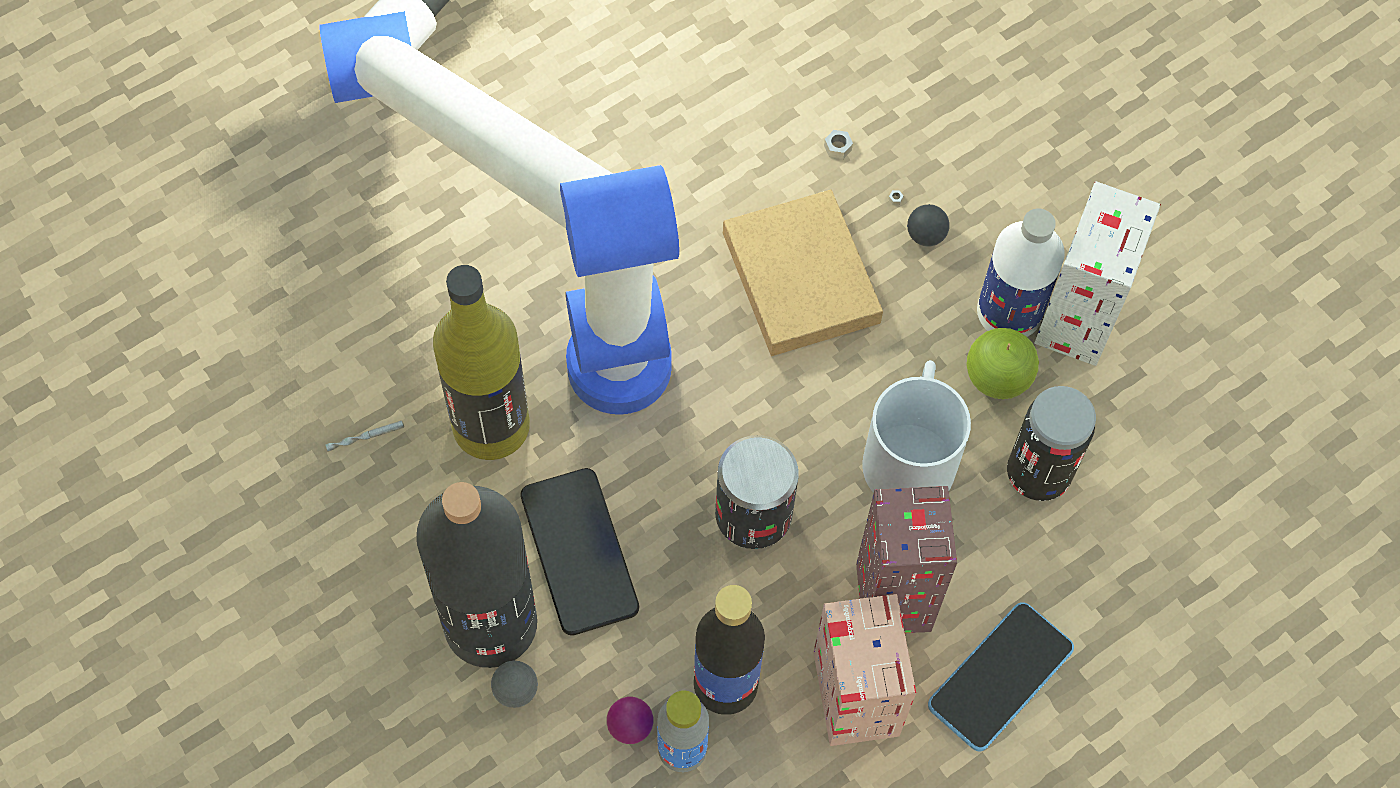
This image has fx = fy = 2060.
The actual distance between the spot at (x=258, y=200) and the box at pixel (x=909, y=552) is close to 3 ft.
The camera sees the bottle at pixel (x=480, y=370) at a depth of 6 ft.
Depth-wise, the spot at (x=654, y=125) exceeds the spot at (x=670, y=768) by 1 ft.
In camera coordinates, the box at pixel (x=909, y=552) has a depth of 6 ft.
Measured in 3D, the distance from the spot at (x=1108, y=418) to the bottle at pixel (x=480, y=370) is 2 ft.
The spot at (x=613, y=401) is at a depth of 7 ft.
